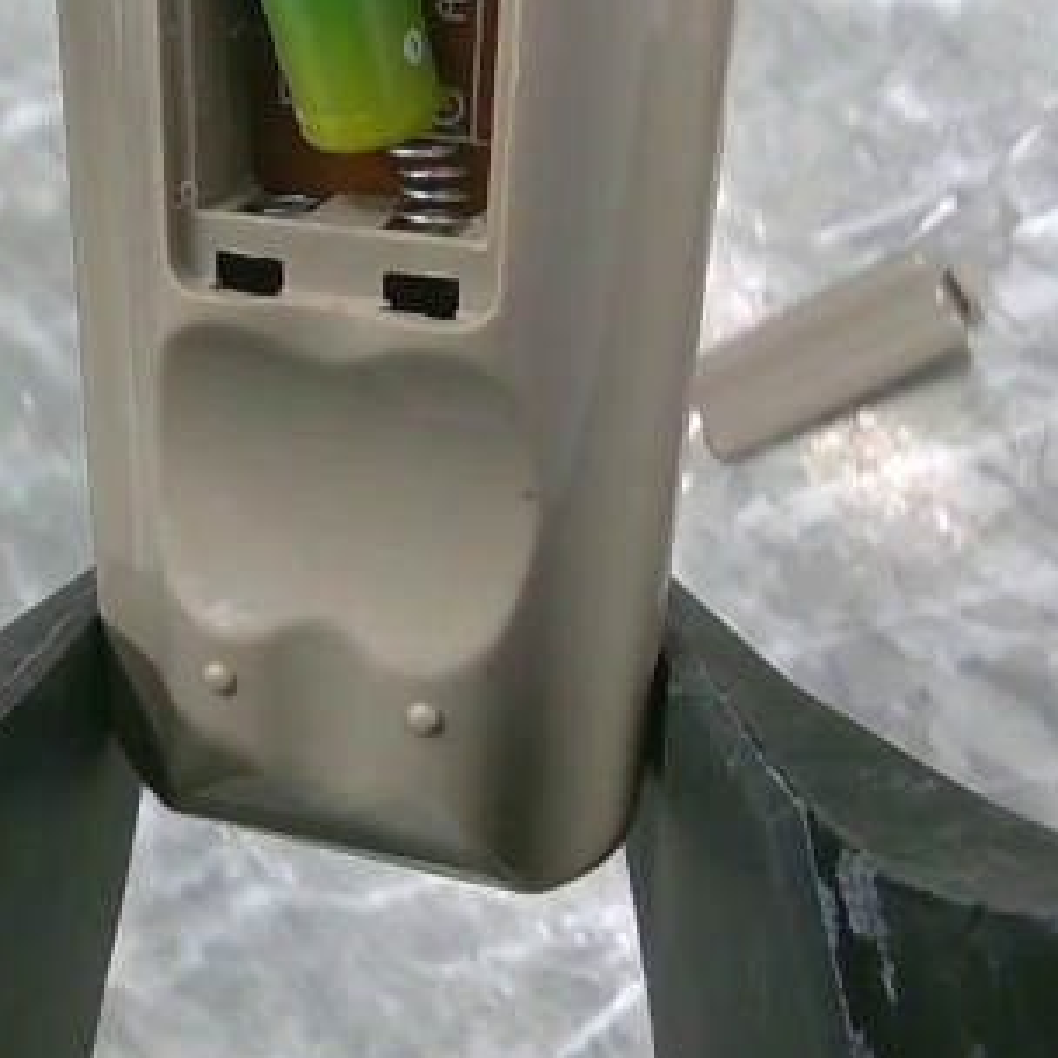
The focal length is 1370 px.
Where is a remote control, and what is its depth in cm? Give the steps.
Location: (398, 259)
Edges: (78, 243), (708, 243)
Size in pixels = 708 − 78 = 630 px
Actual size ≈ 4.5 cm
Distance = focal length × actual size ÷ size in pixels = 1370 × 4.5 ÷ 630 = 9.8 cm
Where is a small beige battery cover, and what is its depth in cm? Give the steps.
Location: (843, 356)
Edges: (808, 298), (858, 405)
Size in pixels = √((858 − 808)² + (405 − 298)²) = 118 px
Actual size ≈ 2.5 cm
Distance = focal length × actual size ÷ size in pixels = 1370 × 2.5 ÷ 118 = 29.0 cm
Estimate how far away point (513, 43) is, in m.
0.09
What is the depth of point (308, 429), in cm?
10.0
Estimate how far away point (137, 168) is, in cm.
9.5
